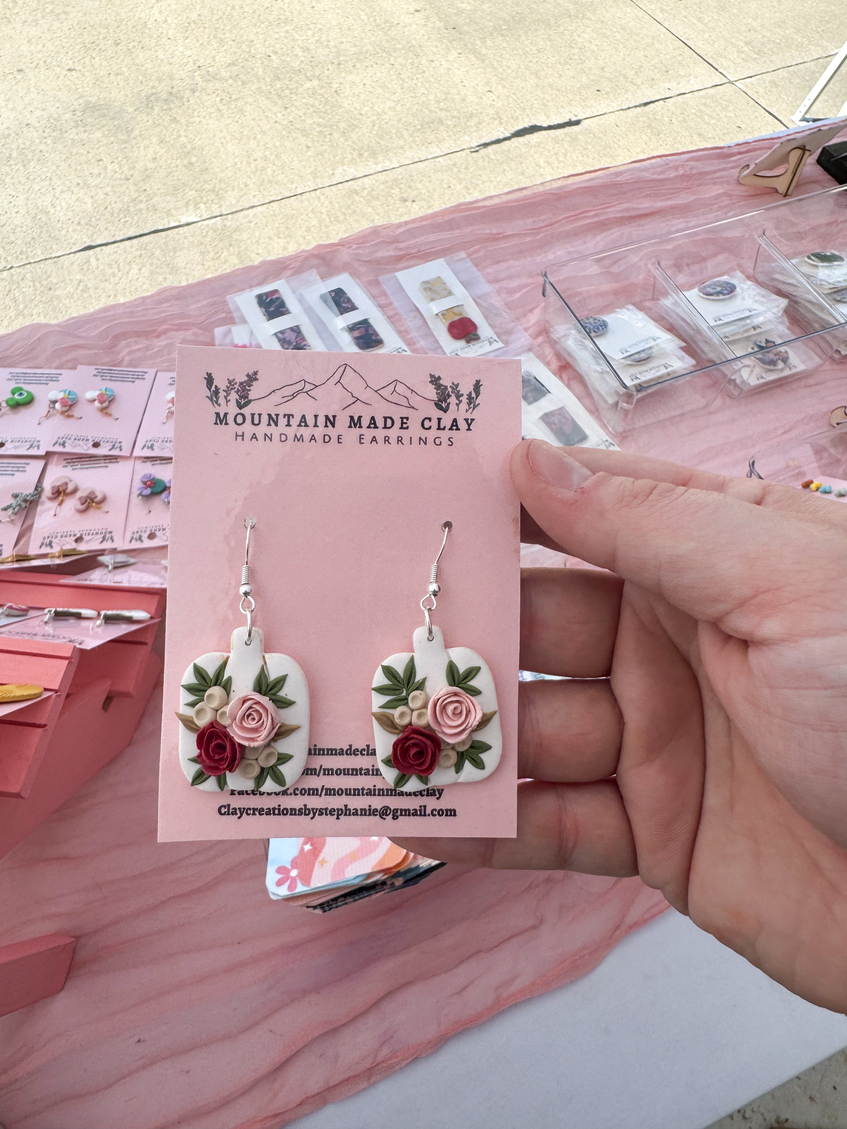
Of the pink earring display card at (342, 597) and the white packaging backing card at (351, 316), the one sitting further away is the white packaging backing card.
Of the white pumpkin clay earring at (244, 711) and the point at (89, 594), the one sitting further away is the point at (89, 594).
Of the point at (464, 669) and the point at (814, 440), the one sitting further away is the point at (814, 440).
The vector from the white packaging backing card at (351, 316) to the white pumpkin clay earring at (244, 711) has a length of 24.0 cm.
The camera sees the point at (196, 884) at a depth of 28.1 cm.
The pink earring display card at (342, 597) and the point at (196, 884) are 11.4 cm apart.
